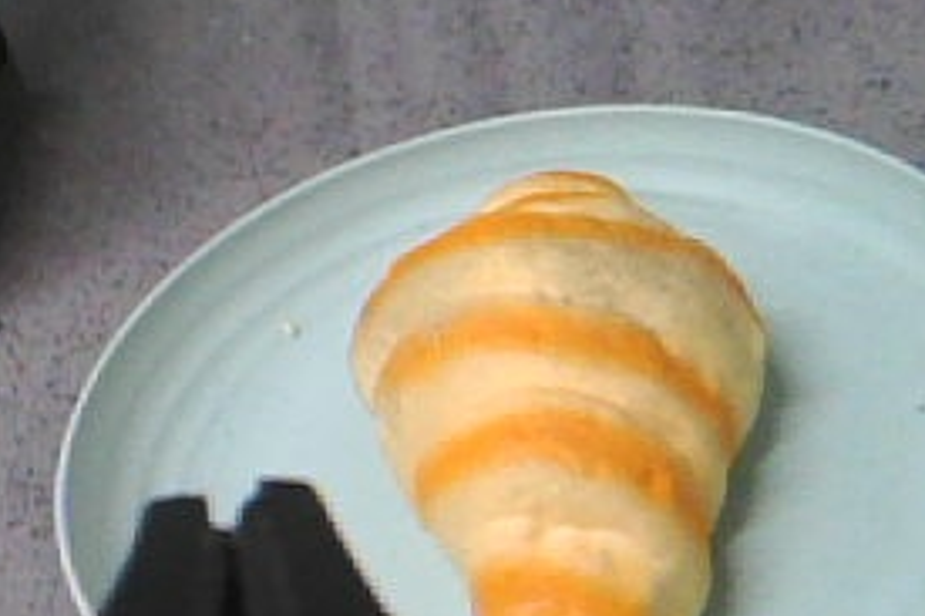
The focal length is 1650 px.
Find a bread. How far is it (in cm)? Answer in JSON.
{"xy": [560, 358], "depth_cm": 31.3}
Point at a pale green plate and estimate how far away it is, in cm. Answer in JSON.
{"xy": [889, 486], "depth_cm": 32.0}
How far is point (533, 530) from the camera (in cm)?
29.7
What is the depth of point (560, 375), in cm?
31.1
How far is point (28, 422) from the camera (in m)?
0.418
